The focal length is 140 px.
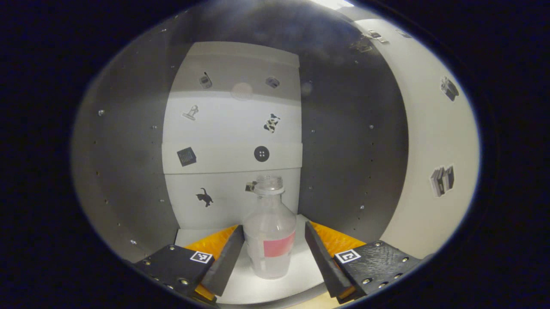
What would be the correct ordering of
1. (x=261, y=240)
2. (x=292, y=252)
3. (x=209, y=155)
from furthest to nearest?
1. (x=209, y=155)
2. (x=292, y=252)
3. (x=261, y=240)

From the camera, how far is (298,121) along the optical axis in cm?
37.9

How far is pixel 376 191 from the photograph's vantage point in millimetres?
179

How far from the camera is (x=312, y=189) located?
34.5cm

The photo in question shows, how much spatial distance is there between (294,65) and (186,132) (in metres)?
0.414

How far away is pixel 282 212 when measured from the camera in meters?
0.130

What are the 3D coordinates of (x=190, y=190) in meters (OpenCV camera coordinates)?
(-0.194, 0.090, 0.270)

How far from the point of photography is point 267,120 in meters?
0.341

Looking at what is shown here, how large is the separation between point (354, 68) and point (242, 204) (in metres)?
0.446

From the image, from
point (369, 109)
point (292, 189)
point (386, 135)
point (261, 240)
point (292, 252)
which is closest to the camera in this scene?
point (261, 240)

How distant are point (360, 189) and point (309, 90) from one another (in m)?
0.317

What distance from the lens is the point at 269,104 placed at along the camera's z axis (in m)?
0.342

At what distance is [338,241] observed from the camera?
9.1 centimetres

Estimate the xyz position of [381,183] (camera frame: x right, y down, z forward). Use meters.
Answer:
(0.177, 0.049, 0.171)

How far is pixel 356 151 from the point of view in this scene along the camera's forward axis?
222 mm

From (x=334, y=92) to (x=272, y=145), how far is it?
0.216 meters

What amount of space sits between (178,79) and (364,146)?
456 mm

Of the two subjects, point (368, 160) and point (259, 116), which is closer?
point (368, 160)

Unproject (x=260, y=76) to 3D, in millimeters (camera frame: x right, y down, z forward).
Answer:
(-38, -261, 327)

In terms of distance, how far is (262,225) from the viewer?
120 mm

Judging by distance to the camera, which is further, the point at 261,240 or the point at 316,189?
the point at 316,189

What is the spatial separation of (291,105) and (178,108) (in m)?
0.303

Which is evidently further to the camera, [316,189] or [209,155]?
[316,189]
